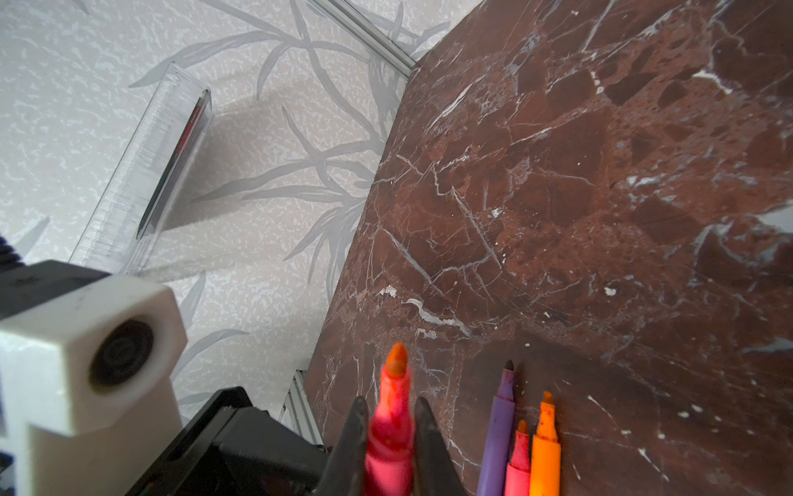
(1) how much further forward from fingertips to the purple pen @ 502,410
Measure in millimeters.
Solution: around 66 millimeters
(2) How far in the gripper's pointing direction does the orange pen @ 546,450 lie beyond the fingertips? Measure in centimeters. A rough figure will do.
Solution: around 4 centimeters
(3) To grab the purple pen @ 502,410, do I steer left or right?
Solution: right
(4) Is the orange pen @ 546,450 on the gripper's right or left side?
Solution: right
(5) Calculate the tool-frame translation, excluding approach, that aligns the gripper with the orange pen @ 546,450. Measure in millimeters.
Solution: right by 99 millimeters, then down by 89 millimeters
